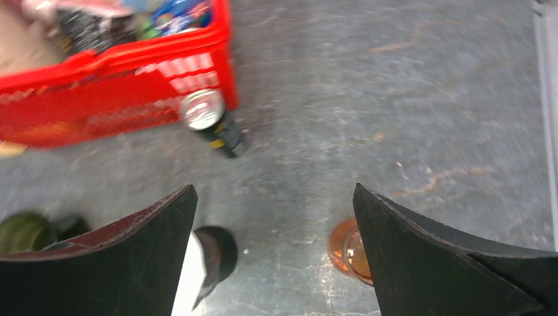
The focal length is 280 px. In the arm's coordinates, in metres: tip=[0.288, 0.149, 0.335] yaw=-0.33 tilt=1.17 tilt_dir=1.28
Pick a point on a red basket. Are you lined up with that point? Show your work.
Red basket: pixel (105, 95)
Where the gripper would land if lowered vertically: (293, 224)
Offset right in the image ~ -0.230 m
Offset up in the image ~ 0.154 m
Image right, in the arm's axes = (cos(yaw), sin(yaw)) = (cos(-0.33), sin(-0.33)) = (0.946, -0.324)
Image up, in the arm's axes = (-sin(yaw), cos(yaw)) = (0.324, 0.946)
Move = offset right * image right + offset up * image up = -0.230 * (0.946, -0.324) + 0.154 * (0.324, 0.946) = (-0.168, 0.220) m
New position = tip + move = (0.288, 0.149) + (-0.168, 0.220) = (0.120, 0.369) m
Length of the move = sqrt((-0.168)**2 + 0.220**2) = 0.277 m
Lined up (within 0.02 m)? 0.277 >= 0.02, so no
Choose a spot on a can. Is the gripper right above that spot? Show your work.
Can: pixel (206, 116)
Where the gripper would land if lowered vertically: (293, 224)
Offset right in the image ~ -0.102 m
Offset up in the image ~ 0.125 m
Image right, in the arm's axes = (cos(yaw), sin(yaw)) = (cos(-0.33), sin(-0.33)) = (0.946, -0.324)
Image up, in the arm's axes = (-sin(yaw), cos(yaw)) = (0.324, 0.946)
Move = offset right * image right + offset up * image up = -0.102 * (0.946, -0.324) + 0.125 * (0.324, 0.946) = (-0.056, 0.151) m
New position = tip + move = (0.288, 0.149) + (-0.056, 0.151) = (0.232, 0.300) m
Length of the move = sqrt((-0.056)**2 + 0.151**2) = 0.161 m
Lined up (within 0.02 m)? 0.161 >= 0.02, so no
